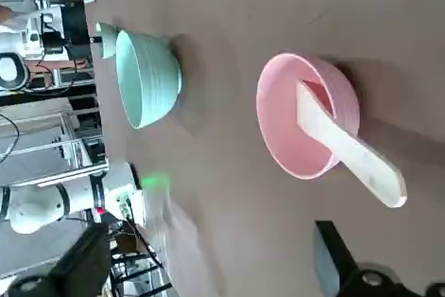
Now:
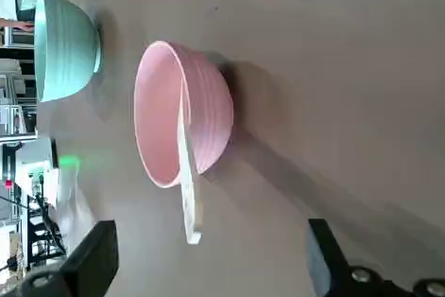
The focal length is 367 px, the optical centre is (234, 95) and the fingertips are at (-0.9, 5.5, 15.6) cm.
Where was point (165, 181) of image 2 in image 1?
[309, 173]
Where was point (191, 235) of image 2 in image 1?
[397, 202]
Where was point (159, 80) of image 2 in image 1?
[280, 87]
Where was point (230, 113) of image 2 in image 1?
[356, 105]
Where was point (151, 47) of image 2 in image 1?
[274, 60]
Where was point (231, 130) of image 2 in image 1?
[359, 120]
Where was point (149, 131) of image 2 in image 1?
[275, 133]
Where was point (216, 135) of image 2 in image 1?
[353, 126]
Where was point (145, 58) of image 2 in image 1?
[266, 70]
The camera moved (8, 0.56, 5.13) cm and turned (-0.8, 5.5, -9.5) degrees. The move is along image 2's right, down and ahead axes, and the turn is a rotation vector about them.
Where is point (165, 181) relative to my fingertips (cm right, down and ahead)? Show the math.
Match in image 1: (309, 173)
Lens distortion: small
With the camera's turn undone = (309, 173) rotated by (0.8, -5.5, 9.5) degrees = (260, 175)
Disparity in x = 260 - 165 = 95 px
Pixels from centre = 260 - 234 = 26 px
Depth = (focal length * move right - pixels from centre * move ahead) / disparity = (367 * 8 - 26 * 5.13) / 95 = (2936 - 133.38) / 95 = 2802.62 / 95 = 29.5 cm
Right of the camera = (x - centre x) * depth / focal length = (165 - 234) * 29.5 / 367 = -5.5 cm
Down from the camera = (y - centre y) * depth / focal length = (181 - 95) * 29.5 / 367 = 6.9 cm
From the fingertips = (right, down, depth) - fingertips = (-5.5, 6.9, 29.5) - (-0.9, 5.5, 15.6) = (-4.6, 1.4, 13.9) cm
Would closing now pinch that exact spot? no
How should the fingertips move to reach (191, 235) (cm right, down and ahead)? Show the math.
Match in image 1: (397, 202)
Lens distortion: small
With the camera's turn undone = (397, 202) rotated by (0.8, -5.5, 9.5) degrees = (338, 214)
Disparity in x = 338 - 191 = 147 px
Pixels from centre = 338 - 234 = 104 px
Depth = (focal length * move right - pixels from centre * move ahead) / disparity = (367 * 8 - 104 * 5.13) / 147 = (2936 - 533.52) / 147 = 2402.48 / 147 = 16.3 cm
Right of the camera = (x - centre x) * depth / focal length = (191 - 234) * 16.3 / 367 = -1.9 cm
Down from the camera = (y - centre y) * depth / focal length = (235 - 95) * 16.3 / 367 = 6.2 cm
From the fingertips = (right, down, depth) - fingertips = (-1.9, 6.2, 16.3) - (-0.9, 5.5, 15.6) = (-1.0, 0.7, 0.7) cm
Would closing now pinch that exact spot? maybe
